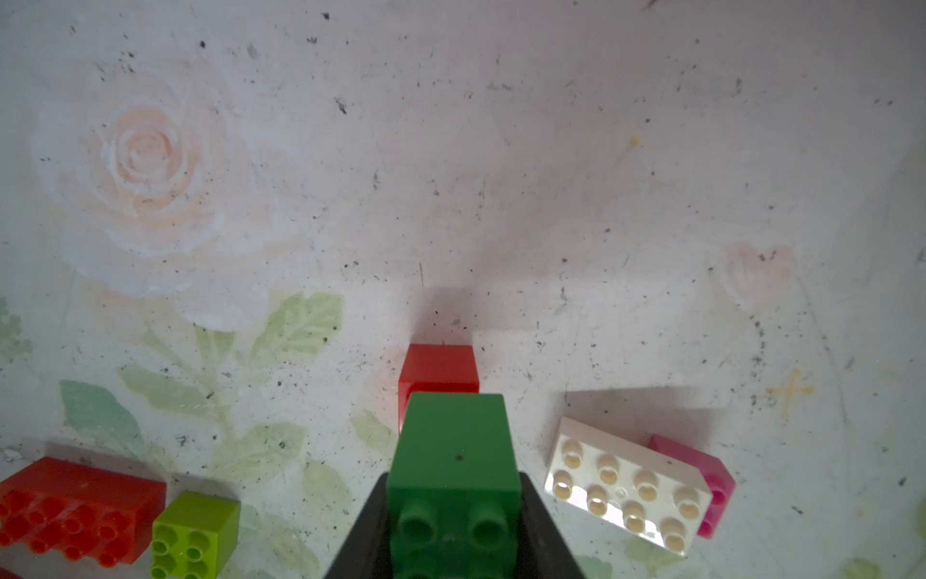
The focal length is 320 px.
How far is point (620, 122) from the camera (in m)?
0.14
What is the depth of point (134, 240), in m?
0.15
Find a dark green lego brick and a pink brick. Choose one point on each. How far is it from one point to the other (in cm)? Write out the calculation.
Dark green lego brick: pixel (451, 483), depth: about 7.7 cm
Pink brick: pixel (715, 473), depth: about 15.3 cm
Difference in the image plane: about 13.0 cm
Depth difference = 15.3 - 7.7 = 7.6 cm
Total distance = sqrt(difference in the image plane^2 + depth difference^2) = sqrt(13.0^2 + 7.6^2) = 15.1 cm
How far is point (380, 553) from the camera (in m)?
0.07
